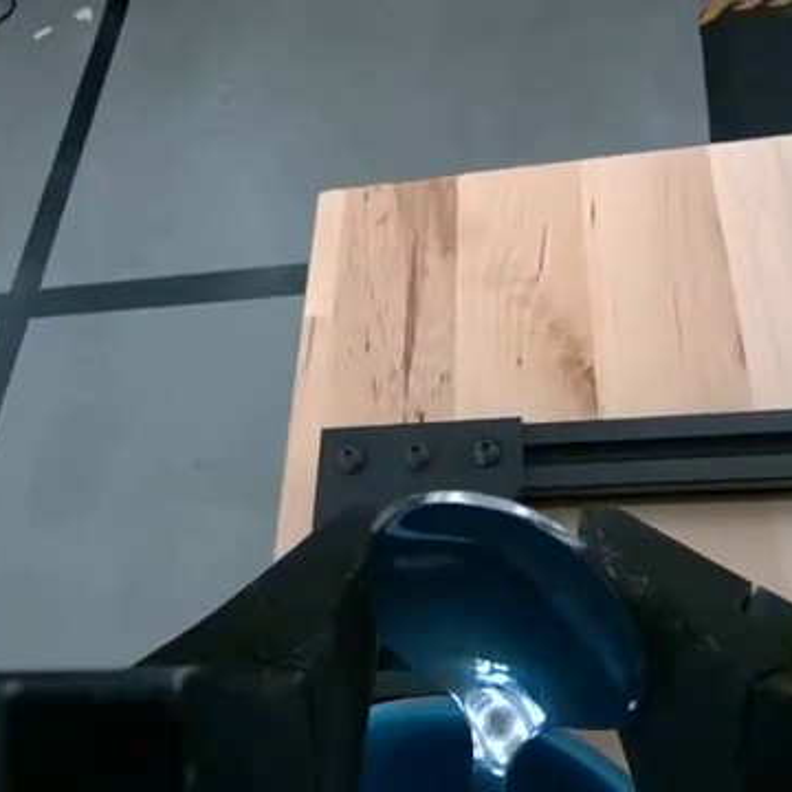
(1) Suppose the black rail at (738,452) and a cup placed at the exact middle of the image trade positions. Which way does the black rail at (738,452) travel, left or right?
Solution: Left
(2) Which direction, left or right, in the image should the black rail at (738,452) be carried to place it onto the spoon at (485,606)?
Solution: Left
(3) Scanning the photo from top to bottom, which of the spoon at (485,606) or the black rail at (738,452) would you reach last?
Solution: The spoon
